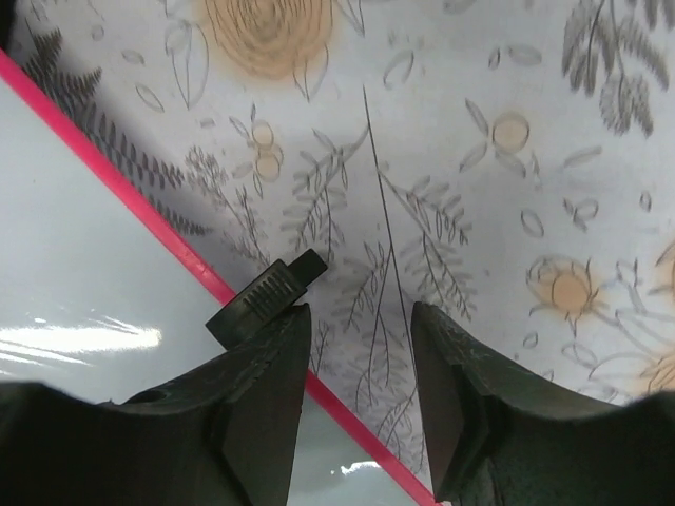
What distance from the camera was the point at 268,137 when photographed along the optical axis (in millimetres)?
147

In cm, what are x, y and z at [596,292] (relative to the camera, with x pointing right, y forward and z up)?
(7.3, 12.2, -1.1)

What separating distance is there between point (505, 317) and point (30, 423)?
129mm

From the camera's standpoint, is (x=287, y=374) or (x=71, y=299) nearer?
(x=287, y=374)

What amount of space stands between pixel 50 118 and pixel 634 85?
0.542ft

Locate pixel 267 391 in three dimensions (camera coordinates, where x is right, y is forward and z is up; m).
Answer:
(-0.014, 0.091, -0.028)

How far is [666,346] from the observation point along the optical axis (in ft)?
0.395

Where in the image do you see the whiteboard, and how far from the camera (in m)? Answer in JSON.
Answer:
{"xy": [12, 242], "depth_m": 0.183}

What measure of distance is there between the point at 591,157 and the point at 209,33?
0.114 meters

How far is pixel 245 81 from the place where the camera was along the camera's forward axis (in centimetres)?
14.1

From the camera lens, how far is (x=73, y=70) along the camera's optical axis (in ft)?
0.559

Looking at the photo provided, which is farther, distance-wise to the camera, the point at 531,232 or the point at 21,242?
the point at 21,242

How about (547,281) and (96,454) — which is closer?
(96,454)

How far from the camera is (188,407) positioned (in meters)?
0.062

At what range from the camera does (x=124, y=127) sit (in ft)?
0.565

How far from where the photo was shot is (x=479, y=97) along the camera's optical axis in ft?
0.373

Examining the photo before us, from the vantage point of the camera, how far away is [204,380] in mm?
83

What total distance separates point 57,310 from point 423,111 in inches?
6.42
